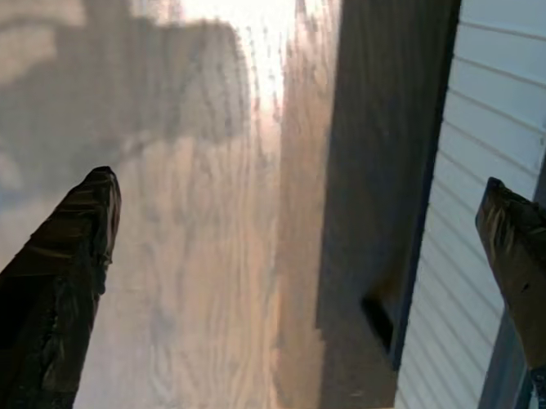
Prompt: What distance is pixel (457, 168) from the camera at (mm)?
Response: 355 mm

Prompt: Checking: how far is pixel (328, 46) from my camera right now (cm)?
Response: 46.6 cm

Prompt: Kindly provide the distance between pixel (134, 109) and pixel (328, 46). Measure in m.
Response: 0.180 m

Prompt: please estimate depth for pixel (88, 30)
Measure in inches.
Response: 17.1 in

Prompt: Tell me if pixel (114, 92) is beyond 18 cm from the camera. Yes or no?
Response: yes

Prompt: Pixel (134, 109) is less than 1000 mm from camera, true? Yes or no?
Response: yes

